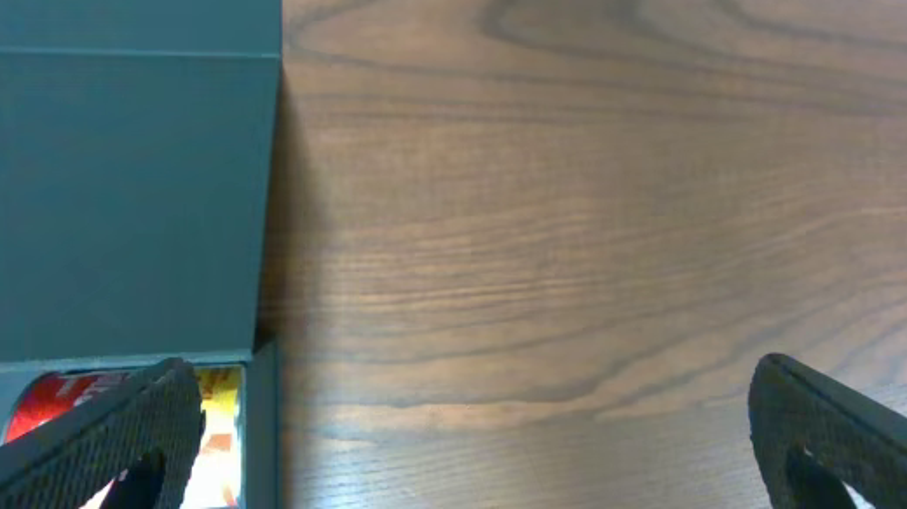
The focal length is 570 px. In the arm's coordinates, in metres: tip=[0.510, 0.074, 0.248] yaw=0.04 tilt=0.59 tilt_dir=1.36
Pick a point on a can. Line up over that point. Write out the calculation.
Can: at (58, 393)
Where the gripper would land: (397, 308)
Offset right in the image ≈ -0.159 m
Offset up in the image ≈ -0.036 m
Image right, in the arm's axes = (cos(yaw), sin(yaw)) = (cos(0.04), sin(0.04)) = (0.999, 0.040)
Image up, in the arm's axes = (-sin(yaw), cos(yaw)) = (-0.040, 0.999)
Move = offset right · image right + offset up · image up = -0.159 · (0.999, 0.040) + (-0.036) · (-0.040, 0.999) = (-0.157, -0.042) m
New position = tip + move = (0.510, 0.074) + (-0.157, -0.042) = (0.353, 0.032) m
Length of the move = √((-0.157)² + (-0.042)²) = 0.163 m
Already lined up (within 0.02 m)? 0.163 ≥ 0.02, so no
